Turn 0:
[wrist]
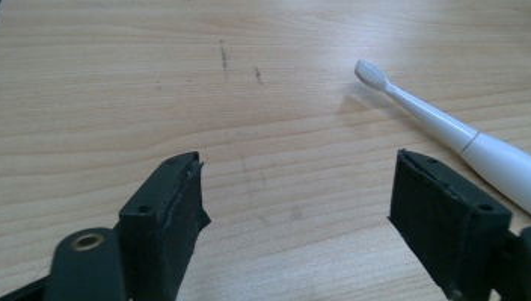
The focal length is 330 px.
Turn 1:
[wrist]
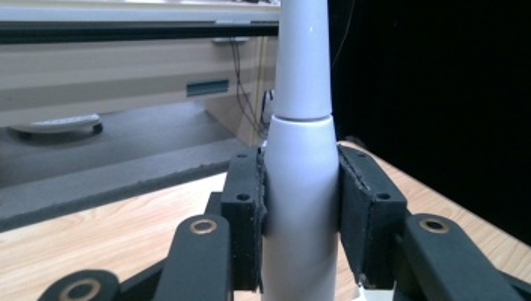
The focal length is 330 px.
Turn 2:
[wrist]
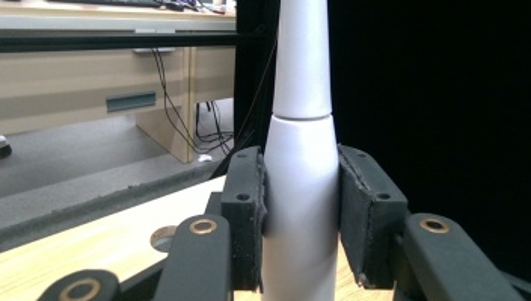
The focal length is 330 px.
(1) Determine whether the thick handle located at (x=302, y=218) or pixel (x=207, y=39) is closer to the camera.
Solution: the thick handle located at (x=302, y=218)
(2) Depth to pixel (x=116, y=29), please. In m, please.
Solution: 1.15 m
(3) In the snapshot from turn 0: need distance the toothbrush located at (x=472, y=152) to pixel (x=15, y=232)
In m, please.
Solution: 0.23 m
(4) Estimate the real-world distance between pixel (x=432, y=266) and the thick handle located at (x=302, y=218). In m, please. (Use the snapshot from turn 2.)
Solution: 0.04 m
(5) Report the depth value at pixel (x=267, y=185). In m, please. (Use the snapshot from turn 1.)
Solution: 0.09 m
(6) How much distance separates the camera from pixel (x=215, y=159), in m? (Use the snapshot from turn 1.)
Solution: 1.65 m
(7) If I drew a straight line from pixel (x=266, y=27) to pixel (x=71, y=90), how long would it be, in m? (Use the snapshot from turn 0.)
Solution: 0.14 m
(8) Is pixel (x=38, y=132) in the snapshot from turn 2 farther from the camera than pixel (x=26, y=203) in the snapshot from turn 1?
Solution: yes
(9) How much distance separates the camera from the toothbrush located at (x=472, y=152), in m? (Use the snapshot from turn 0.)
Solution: 0.18 m
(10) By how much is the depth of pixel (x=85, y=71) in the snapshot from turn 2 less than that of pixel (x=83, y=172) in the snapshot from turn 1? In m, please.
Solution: 0.23 m
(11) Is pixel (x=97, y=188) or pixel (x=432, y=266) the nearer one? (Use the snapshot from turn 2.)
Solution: pixel (x=432, y=266)
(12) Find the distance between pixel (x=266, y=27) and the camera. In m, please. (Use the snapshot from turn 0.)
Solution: 0.25 m
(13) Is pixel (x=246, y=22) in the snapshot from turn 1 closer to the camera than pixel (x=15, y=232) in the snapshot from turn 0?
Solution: no
